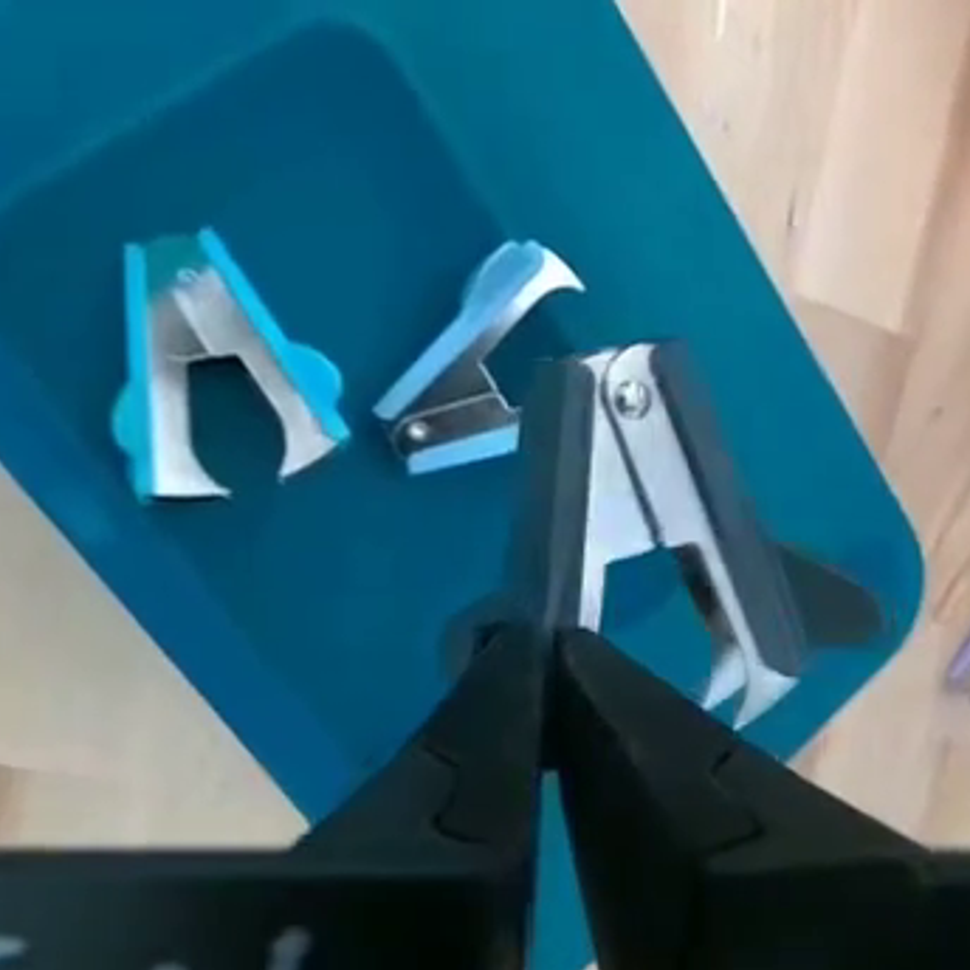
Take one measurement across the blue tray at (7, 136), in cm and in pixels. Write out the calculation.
Actual size ≈ 13.5 cm
Edge pixels: (102, 576), (658, 91)
Size in pixels = √((658 − 102)² + (576 − 91)²) = 738 px
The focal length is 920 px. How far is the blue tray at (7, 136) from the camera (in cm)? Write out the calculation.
Distance from the camera = focal length × actual size ÷ size in pixels = 920 × 13.5 ÷ 738 = 16.8 cm
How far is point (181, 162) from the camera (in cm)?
19.2
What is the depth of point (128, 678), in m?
0.197
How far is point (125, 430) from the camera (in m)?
0.173
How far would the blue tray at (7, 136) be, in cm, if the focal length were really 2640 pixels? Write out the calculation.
Distance from the camera = focal length × actual size ÷ size in pixels = 2640 × 13.5 ÷ 738 = 48.3 cm
